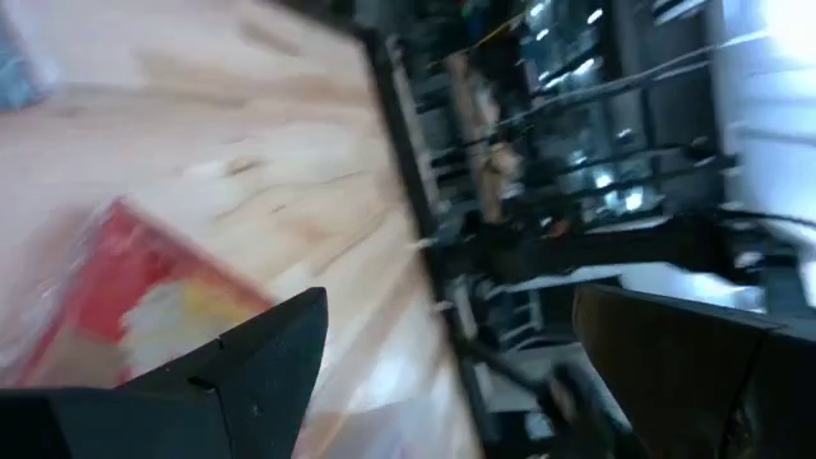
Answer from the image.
How far away from the viewer does the red bag located at column 142, row 306 sit? Answer in a sentence.
In this image, the depth of the red bag located at column 142, row 306 is roughly 20.1 cm.
In image terms, is the red bag located at column 142, row 306 left of the end effector? Yes or no?
Yes.
Relative to the claw's center line in the wrist camera, how far up or down is the red bag located at column 142, row 306? Answer in a sentence.
Seen from the wrist camera, the red bag located at column 142, row 306 sits off the gripper axis vertically, at 4.7 cm down.
